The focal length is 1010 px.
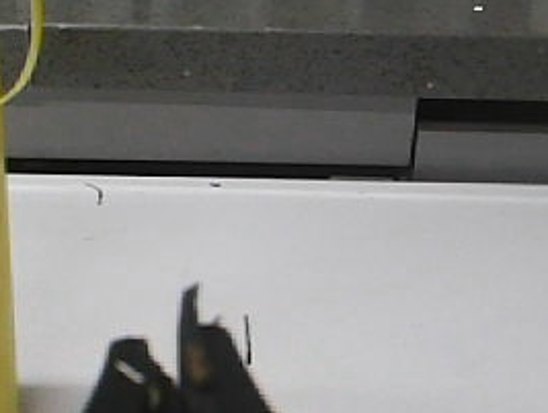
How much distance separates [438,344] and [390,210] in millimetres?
126

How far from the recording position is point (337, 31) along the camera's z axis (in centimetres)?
56.8

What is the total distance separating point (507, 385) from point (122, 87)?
26.5 cm

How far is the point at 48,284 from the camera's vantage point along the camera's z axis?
495 millimetres

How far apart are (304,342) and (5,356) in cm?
15.0

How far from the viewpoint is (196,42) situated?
1.851ft

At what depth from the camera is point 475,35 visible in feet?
1.881

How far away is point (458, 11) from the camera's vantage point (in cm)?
61.5

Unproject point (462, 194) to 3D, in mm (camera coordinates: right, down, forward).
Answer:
(109, -8, 607)

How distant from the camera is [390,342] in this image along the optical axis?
47.0cm

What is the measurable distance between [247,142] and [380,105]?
0.081m

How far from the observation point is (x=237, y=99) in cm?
59.3

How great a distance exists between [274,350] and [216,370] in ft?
1.183

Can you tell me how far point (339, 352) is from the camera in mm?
462

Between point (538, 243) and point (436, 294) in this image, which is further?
point (538, 243)

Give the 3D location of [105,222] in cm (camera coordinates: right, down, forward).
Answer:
(-9.2, 0.9, 55.2)

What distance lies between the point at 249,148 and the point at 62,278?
16.1cm

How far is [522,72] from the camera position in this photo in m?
0.584

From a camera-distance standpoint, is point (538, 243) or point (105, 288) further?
point (538, 243)

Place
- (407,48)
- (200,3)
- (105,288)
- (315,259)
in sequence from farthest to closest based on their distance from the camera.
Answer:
(200,3), (407,48), (315,259), (105,288)

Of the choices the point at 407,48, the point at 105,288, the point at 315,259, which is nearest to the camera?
the point at 105,288

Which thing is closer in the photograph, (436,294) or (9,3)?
(436,294)

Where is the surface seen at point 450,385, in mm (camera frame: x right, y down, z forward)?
(73, 74, 446)
